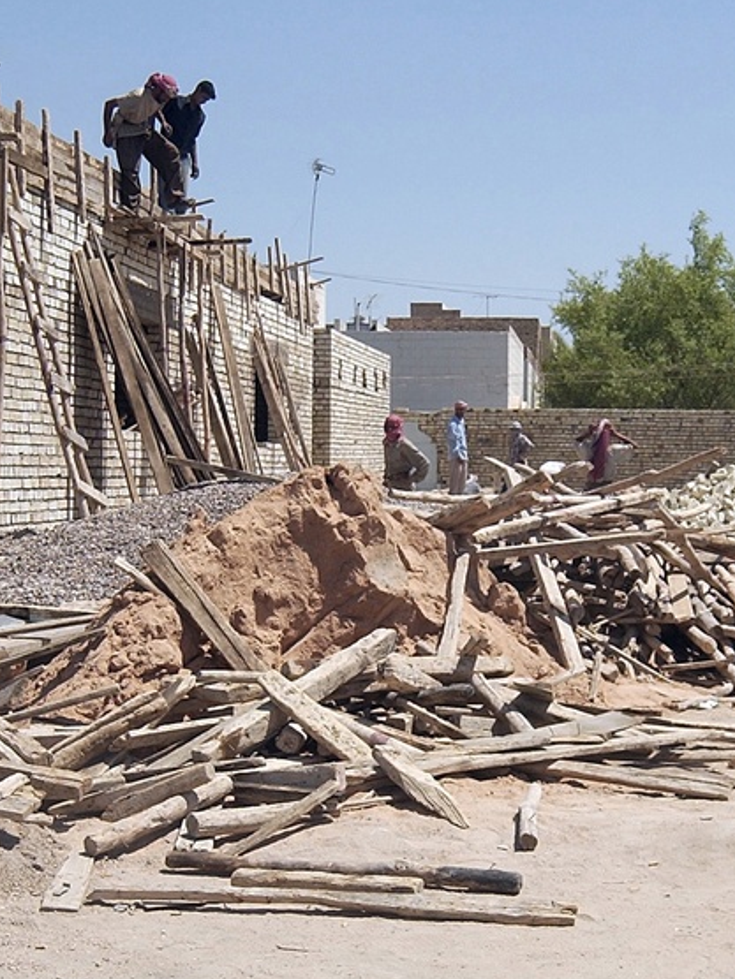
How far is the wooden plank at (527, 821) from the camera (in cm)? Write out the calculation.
Endpoints: (531, 783), (526, 852)
Real size ≈ 27.9 cm
Size in the image = sqrt((531 - 526)^2 + (852 - 783)^2) = 69 px
Focal length ≈ 1370 px
Distance from the camera = focal length * real size / size in the image = 1370 * 27.9 / 69 = 554.0 cm
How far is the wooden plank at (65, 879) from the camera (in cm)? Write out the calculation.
Endpoints: (85, 855), (56, 912)
Real size ≈ 21.6 cm
Size in the image = sqrt((85 - 56)^2 + (912 - 855)^2) = 64 px
Distance from the camera = focal length * real size / size in the image = 1370 * 21.6 / 64 = 462.4 cm
